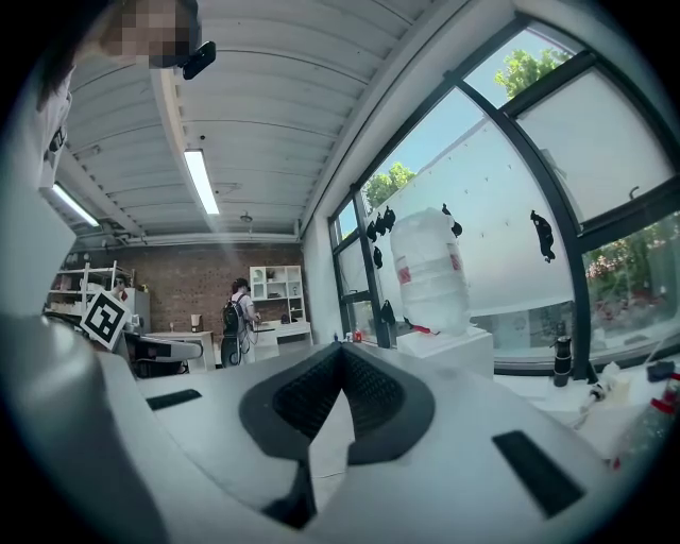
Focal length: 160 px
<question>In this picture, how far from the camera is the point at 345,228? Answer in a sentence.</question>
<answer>It's 2.62 metres away.</answer>
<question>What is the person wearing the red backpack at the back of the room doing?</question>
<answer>The backpack on the person at the back is black, not red, and they are standing near a white counter.</answer>
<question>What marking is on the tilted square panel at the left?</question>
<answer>A black-and-white square marker pattern.</answer>
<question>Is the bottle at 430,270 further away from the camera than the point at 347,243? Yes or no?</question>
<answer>No.</answer>
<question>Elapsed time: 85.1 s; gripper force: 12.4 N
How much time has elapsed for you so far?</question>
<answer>85.1 seconds have elapsed.</answer>
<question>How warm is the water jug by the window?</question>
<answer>Can't tell from a photo.</answer>
